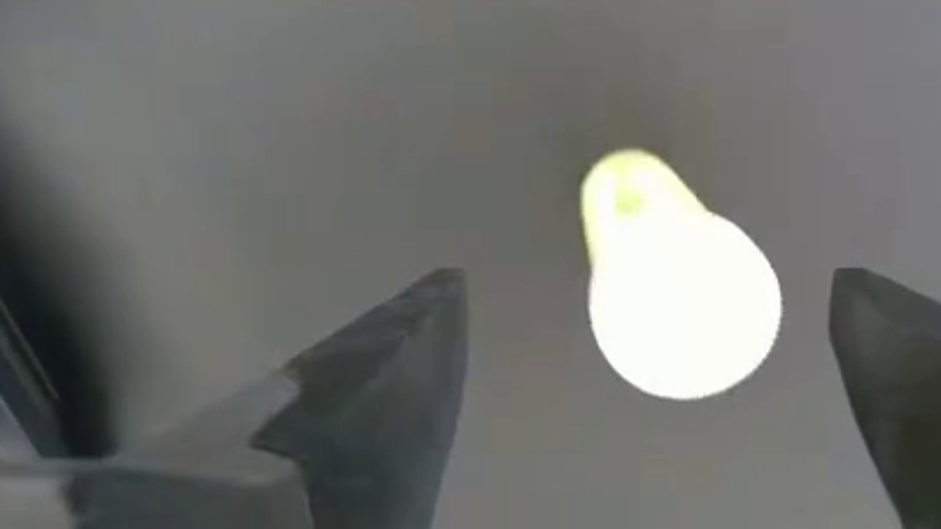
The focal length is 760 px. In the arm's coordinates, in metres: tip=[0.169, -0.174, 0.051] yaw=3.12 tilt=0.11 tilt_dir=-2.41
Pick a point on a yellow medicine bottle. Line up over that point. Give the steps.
Yellow medicine bottle: at (678, 278)
Where the gripper would land: (638, 296)
Offset right in the picture: about 0.007 m
Offset up in the picture: about 0.002 m
Picture right, in the arm's axes = (cos(yaw), sin(yaw)) = (cos(3.12), sin(3.12)) = (-1.000, 0.022)
Picture up, in the arm's axes = (-sin(yaw), cos(yaw)) = (-0.022, -1.000)
Move = offset right * picture right + offset up * picture up = 0.007 * (-1.000, 0.022) + 0.002 * (-0.022, -1.000) = (-0.007, -0.002) m
Goal = tip + move = (0.169, -0.174) + (-0.007, -0.002) = (0.162, -0.176) m
Distance to move = sqrt((-0.007)^2 + (-0.002)^2) = 0.007 m
Lined up before the move (within 0.02 m)? 0.007 < 0.02, so yes
